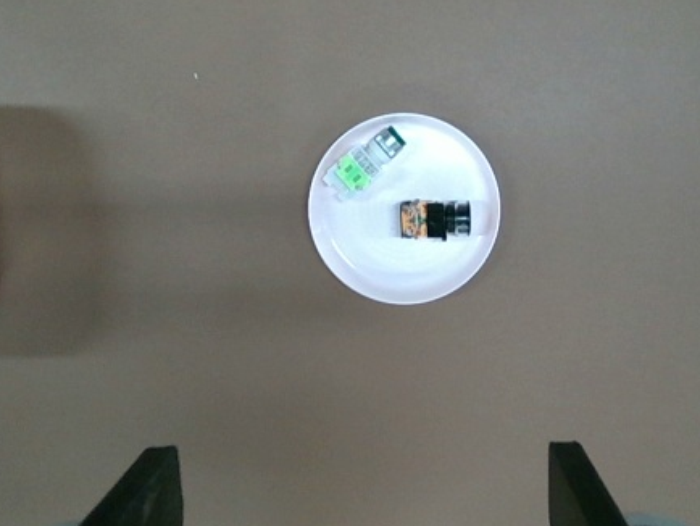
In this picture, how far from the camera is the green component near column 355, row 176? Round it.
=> 0.58 m
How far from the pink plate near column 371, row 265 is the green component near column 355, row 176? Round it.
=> 0.09 m
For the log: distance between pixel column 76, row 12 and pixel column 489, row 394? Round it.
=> 0.56 m
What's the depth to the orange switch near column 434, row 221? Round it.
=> 0.58 m
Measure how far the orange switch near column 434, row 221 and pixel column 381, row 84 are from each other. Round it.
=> 0.14 m
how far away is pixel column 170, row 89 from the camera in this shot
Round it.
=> 0.62 m
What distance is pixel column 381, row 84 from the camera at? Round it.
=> 0.59 m
